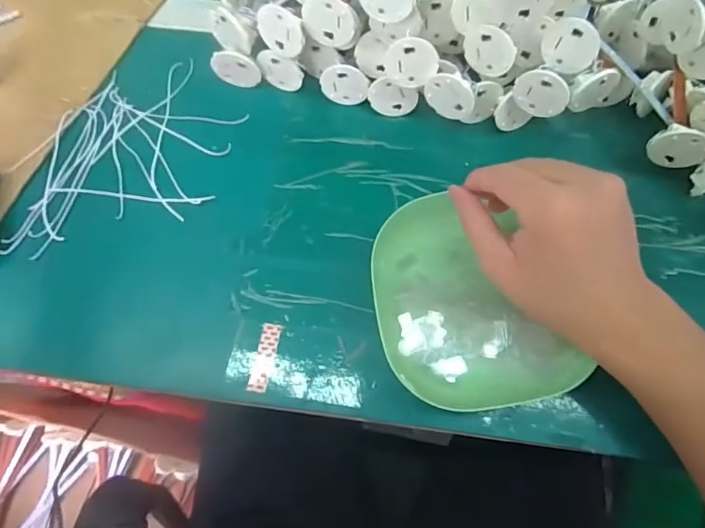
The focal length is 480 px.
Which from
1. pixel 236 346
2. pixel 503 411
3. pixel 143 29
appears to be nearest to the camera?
pixel 503 411

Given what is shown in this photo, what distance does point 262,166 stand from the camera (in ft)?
1.250

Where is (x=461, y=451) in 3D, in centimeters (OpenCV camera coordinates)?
(13.5, 22.6, 59.3)

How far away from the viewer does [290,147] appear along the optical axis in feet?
1.259

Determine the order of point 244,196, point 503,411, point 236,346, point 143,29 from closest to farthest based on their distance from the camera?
point 503,411
point 236,346
point 244,196
point 143,29

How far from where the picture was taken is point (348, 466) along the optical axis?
1.895 feet

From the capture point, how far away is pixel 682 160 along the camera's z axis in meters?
0.314

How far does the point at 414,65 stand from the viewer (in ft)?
1.084

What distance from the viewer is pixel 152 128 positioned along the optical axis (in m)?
0.400

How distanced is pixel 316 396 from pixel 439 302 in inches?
4.02

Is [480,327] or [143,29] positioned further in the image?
[143,29]

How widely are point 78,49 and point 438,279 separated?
0.375 metres

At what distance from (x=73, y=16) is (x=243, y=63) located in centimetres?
19.3

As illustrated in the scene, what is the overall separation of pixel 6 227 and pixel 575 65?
43.8cm

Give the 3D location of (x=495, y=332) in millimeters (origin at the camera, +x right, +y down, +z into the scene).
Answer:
(97, 45, 317)

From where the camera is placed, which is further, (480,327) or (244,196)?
(244,196)

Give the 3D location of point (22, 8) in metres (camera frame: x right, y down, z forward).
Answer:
(-0.302, -0.238, 0.456)

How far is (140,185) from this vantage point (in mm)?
385

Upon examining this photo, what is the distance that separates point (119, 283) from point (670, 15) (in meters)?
0.438

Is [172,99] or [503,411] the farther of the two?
[172,99]

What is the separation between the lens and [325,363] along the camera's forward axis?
1.080 ft

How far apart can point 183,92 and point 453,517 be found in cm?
53.7

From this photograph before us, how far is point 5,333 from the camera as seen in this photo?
14.35 inches
